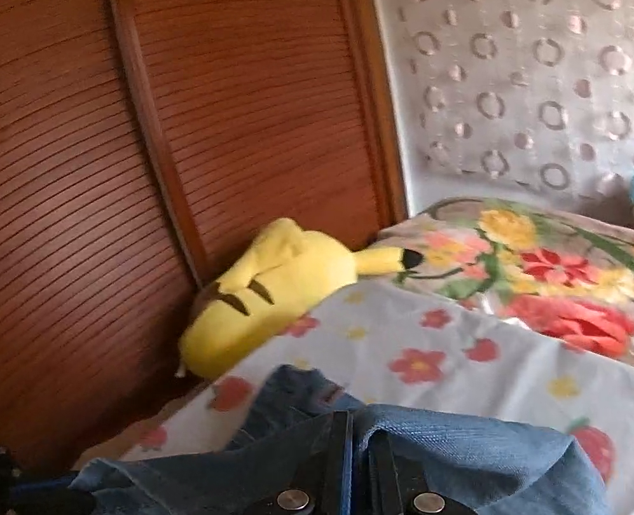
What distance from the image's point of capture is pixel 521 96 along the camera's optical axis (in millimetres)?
1624

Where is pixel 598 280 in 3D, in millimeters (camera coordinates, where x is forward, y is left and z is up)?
(835, -730, -31)

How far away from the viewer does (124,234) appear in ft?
2.515

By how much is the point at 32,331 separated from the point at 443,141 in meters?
2.066

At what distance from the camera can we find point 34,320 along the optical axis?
2.074ft

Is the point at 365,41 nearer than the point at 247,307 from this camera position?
No

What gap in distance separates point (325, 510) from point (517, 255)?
1.123 metres

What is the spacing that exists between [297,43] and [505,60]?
3.953 ft

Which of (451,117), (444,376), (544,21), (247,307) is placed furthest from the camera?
(451,117)

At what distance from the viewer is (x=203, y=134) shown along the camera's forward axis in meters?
0.819

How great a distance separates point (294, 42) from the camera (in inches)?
37.11

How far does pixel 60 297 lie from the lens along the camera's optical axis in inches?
26.45

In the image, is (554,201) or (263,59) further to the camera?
(554,201)

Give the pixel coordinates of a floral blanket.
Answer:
(620, 295)

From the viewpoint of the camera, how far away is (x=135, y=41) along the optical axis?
65.1 centimetres

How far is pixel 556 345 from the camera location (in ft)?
1.094

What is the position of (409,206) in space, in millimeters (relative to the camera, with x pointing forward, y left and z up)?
(2406, -573, 331)

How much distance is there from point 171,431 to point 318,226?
0.822m
